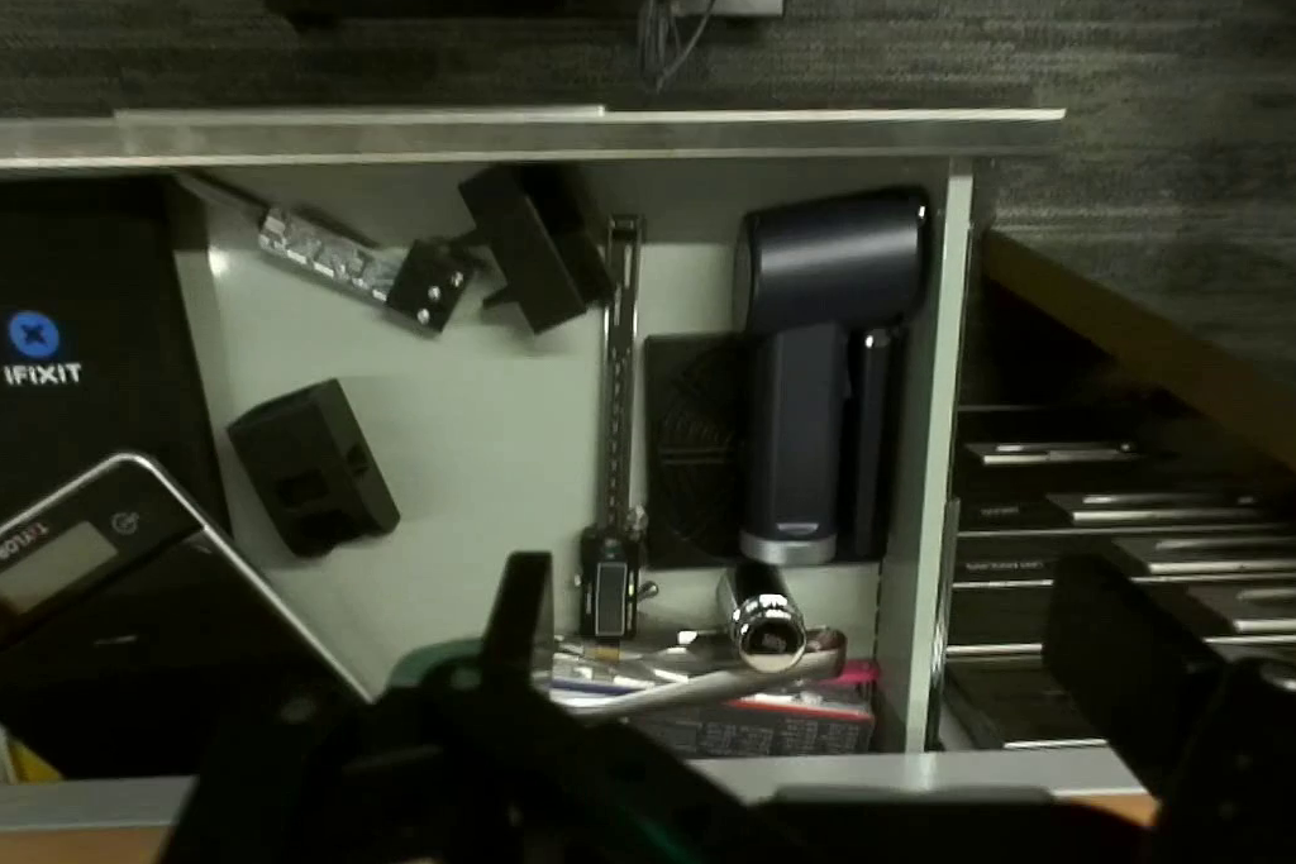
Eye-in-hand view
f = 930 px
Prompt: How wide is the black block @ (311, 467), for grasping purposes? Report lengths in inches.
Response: About 2 in.

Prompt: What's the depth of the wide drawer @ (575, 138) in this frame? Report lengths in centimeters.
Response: About 37 cm.

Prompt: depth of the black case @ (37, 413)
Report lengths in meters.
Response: About 0.44 m.

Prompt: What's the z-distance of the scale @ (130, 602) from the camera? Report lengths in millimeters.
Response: About 455 mm.

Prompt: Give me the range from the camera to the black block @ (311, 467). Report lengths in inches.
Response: About 17 in.

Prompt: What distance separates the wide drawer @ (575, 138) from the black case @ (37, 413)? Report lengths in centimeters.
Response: About 28 cm.

